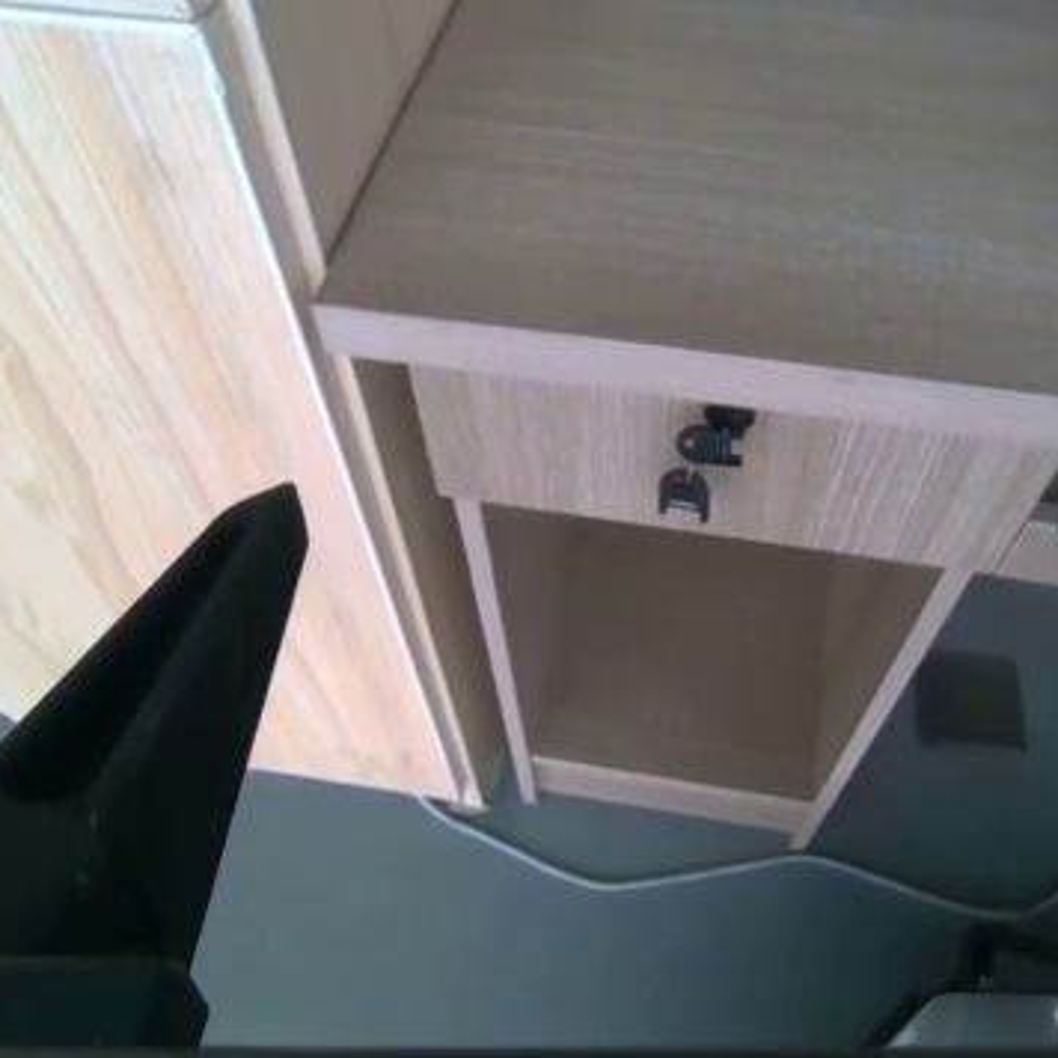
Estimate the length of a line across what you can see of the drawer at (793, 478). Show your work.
Physical size ≈ 26.7 cm
Endpoints: (427, 426), (1030, 513)
Size in the image = √((1030 − 427)² + (513 − 426)²) = 609 px
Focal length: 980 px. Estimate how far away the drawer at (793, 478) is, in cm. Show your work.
Depth = focal length × physical size ÷ size in the image = 980 × 26.7 ÷ 609 = 43.0 cm
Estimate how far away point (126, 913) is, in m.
0.084
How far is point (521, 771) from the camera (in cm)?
84.4
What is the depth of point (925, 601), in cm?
53.2
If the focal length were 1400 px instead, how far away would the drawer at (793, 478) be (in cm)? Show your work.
Depth = focal length × physical size ÷ size in the image = 1400 × 26.7 ÷ 609 = 61.4 cm
